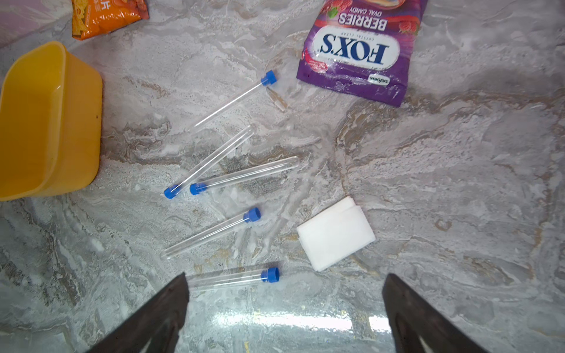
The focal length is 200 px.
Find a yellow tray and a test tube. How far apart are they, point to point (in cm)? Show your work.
Yellow tray: at (51, 87), depth ≈ 40.5 cm
Test tube: at (210, 161), depth ≈ 29.7 cm
Gap across the image ≈ 39.3 cm
Depth gap = 40.5 - 29.7 = 10.8 cm
Distance = sqrt(gap across the image^2 + depth gap^2) = sqrt(39.3^2 + 10.8^2) = 40.8 cm
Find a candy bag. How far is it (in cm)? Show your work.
Pixel: (360, 39)
Edge pixels: (311, 29), (411, 53)
Size in the image = sqrt((411 - 311)^2 + (53 - 29)^2) = 103 px
Physical size ≈ 11.9 cm
Depth = focal length * physical size / size in the image = 200 * 11.9 / 103 = 23.1 cm
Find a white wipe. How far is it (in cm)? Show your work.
Pixel: (336, 232)
Edge pixels: (304, 250), (364, 216)
Size in the image = sqrt((364 - 304)^2 + (250 - 216)^2) = 69 px
Physical size ≈ 7.8 cm
Depth = focal length * physical size / size in the image = 200 * 7.8 / 69 = 22.6 cm
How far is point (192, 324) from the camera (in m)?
0.27
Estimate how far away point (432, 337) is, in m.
0.07
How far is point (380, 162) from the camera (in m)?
0.23
